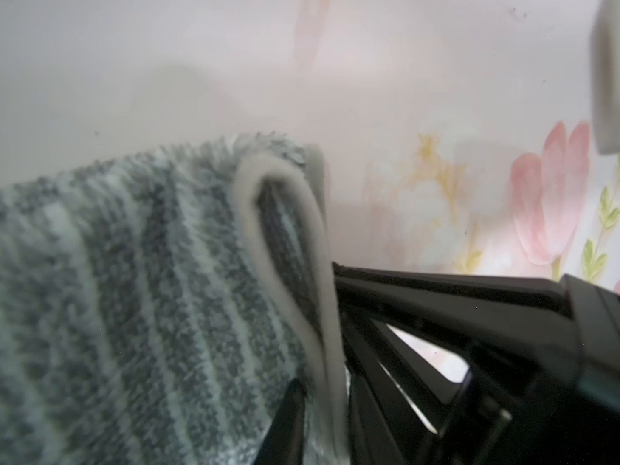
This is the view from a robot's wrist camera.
**From where the camera is, is pixel (122,6) the more distant one compared to pixel (342,99)? (yes/no)**
no

**distance pixel (122,6) and pixel (404,162)
Round it. Reply in plain English.**
About 4 inches.

**how far away is pixel (342,99) from pixel (153,368)
Round it. Reply in plain English.**
Roughly 4 inches.

**Which object lies further away from the lens, pixel (220,133) or pixel (476,187)? Reply in plain English.**
Pixel (476,187), I'd say.

**Along the viewing direction, how far away is pixel (127,456)? Round it. Reply in plain English.**
Somewhere near 3 inches.

**hey which is further back, pixel (153,368) or pixel (404,162)
Reply in plain English.**
Pixel (404,162) is further.

